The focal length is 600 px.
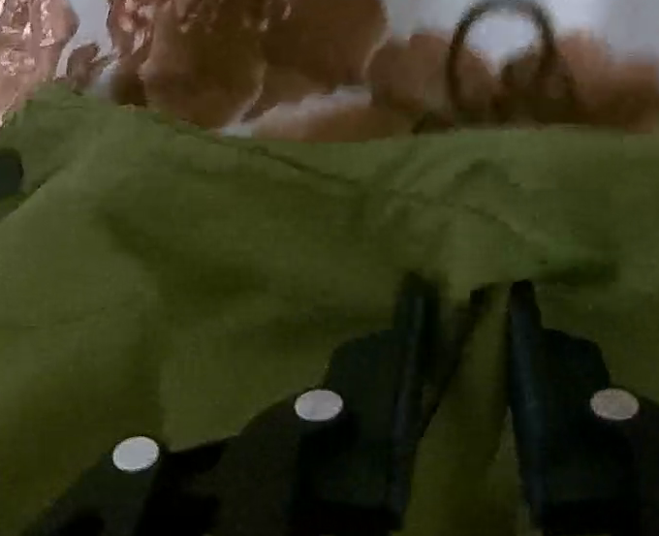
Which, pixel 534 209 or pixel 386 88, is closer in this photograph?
pixel 534 209

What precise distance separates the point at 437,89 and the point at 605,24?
0.058m

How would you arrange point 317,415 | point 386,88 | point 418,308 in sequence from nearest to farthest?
1. point 317,415
2. point 418,308
3. point 386,88

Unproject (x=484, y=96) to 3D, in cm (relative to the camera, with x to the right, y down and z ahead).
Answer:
(4.7, -5.2, 17.2)

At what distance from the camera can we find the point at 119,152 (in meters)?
0.197

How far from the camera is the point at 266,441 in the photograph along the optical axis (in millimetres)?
82

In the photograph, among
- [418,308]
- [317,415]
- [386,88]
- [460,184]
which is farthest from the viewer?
[386,88]

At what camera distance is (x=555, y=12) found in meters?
0.158

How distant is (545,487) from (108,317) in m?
0.139

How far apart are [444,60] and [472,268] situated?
0.301 ft

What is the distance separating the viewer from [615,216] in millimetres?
117

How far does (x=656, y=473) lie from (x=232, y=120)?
0.706 feet

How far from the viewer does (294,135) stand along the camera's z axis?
0.720ft

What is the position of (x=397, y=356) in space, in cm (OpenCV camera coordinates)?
(1.1, 1.5, 9.9)

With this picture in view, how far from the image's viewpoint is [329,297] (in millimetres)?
143

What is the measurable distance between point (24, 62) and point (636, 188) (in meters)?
0.441

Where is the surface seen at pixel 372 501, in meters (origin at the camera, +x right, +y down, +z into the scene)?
(0.004, 0.030, 0.073)

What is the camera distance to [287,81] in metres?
0.228

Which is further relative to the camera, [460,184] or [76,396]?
[76,396]

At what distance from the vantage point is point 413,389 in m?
0.094

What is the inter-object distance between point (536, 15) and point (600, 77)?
32 mm

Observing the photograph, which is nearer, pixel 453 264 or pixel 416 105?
pixel 453 264

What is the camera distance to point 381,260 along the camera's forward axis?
139mm
